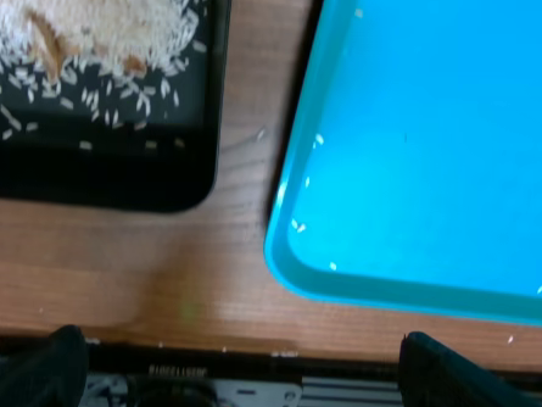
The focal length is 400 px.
Of the surface at (x=413, y=341) and the surface at (x=300, y=323), which lies nearer to the camera? Format: JSON

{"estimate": "surface at (x=413, y=341)"}

Of the surface at (x=297, y=77) and the surface at (x=442, y=364), which lies nearer to the camera? Format: JSON

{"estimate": "surface at (x=442, y=364)"}

Of the surface at (x=503, y=94) and the surface at (x=10, y=307), which lies nearer to the camera? Format: JSON

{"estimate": "surface at (x=503, y=94)"}

Checking: how far is the surface at (x=1, y=210) from my camera right now, in meters? No need to be exact. Format: JSON

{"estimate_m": 0.23}

Kindly provide the distance between the surface at (x=413, y=341) and the surface at (x=297, y=77). I need it in meters. No need to be exact. Format: JSON

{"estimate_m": 0.14}

